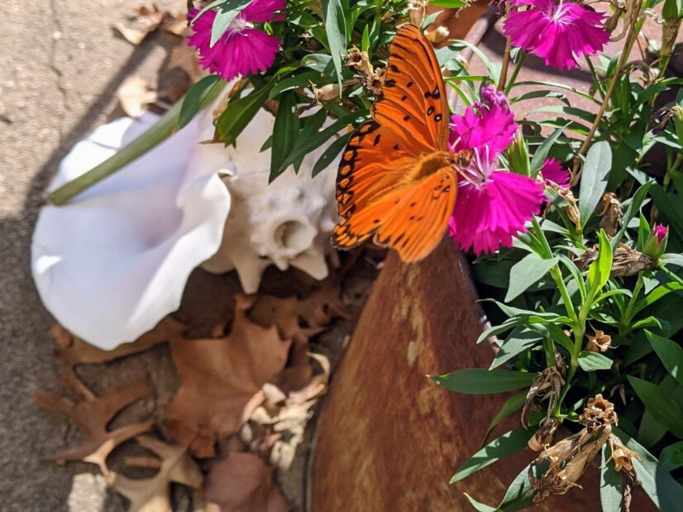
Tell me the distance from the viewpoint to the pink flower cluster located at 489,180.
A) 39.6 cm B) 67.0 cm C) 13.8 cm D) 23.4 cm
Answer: A
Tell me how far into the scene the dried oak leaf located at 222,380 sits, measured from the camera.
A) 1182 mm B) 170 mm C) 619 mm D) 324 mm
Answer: C
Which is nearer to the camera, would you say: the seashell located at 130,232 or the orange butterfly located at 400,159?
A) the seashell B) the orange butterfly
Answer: B
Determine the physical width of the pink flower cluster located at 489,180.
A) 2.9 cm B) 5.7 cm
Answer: A
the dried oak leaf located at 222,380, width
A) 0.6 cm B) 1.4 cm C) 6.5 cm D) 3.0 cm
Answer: C
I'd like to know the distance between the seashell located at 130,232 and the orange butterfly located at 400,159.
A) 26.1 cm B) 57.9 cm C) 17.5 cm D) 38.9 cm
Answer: A
